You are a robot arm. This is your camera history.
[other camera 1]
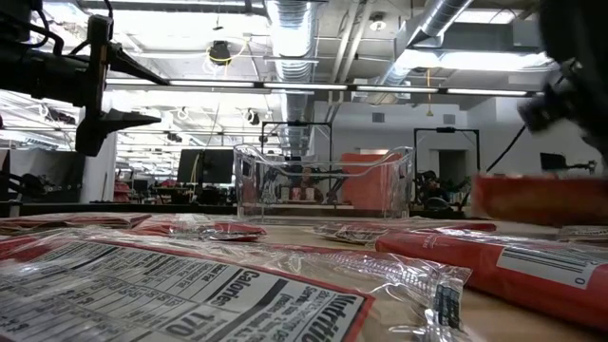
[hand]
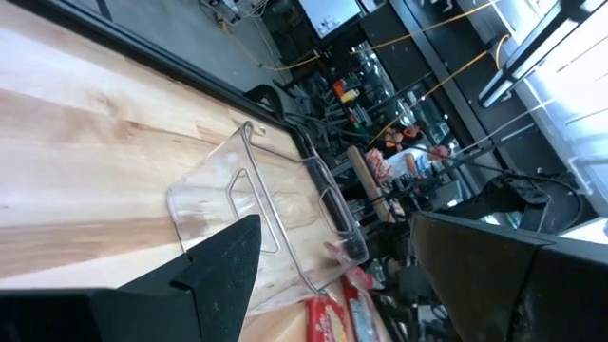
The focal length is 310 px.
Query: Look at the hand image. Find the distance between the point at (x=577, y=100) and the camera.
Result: About 2.58 metres.
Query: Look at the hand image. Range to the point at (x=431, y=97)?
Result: About 3.52 metres.
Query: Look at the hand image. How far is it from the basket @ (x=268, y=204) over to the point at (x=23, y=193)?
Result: About 0.16 metres.
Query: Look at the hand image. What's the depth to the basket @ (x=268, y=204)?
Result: About 0.25 metres.
